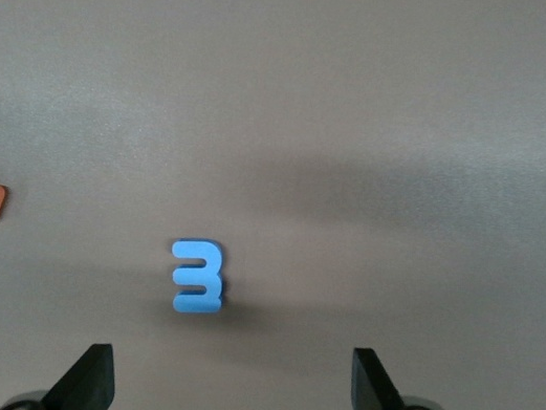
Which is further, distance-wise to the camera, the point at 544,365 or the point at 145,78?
the point at 544,365

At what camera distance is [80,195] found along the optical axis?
20.0 cm

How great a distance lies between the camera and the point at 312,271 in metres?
0.210

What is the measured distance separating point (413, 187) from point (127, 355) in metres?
0.173

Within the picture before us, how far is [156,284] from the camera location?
0.679 feet

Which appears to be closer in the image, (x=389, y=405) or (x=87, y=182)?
(x=389, y=405)

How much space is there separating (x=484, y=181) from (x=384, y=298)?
78 millimetres

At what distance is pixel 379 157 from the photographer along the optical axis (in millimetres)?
205

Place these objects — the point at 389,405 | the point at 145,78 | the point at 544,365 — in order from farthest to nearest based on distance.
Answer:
the point at 544,365 > the point at 145,78 > the point at 389,405

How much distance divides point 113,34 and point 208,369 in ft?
0.577

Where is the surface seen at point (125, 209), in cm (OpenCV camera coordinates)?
(-7.4, 0.2, 20.2)

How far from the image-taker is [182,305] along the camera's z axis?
20.2 cm

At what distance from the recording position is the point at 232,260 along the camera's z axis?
8.17 inches

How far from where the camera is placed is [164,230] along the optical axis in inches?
8.03

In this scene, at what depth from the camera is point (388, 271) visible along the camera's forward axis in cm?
21.2

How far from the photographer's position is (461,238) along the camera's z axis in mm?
212

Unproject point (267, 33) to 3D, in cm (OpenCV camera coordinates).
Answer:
(-0.3, -8.2, 19.5)

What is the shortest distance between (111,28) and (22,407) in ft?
0.536

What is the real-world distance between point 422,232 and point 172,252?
12.9 centimetres

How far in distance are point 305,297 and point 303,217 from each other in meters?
0.042

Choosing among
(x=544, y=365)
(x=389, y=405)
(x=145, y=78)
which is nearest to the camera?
(x=389, y=405)

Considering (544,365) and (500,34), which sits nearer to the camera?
(500,34)

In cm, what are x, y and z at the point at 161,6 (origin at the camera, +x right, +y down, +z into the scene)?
(-5.3, -9.4, 19.1)
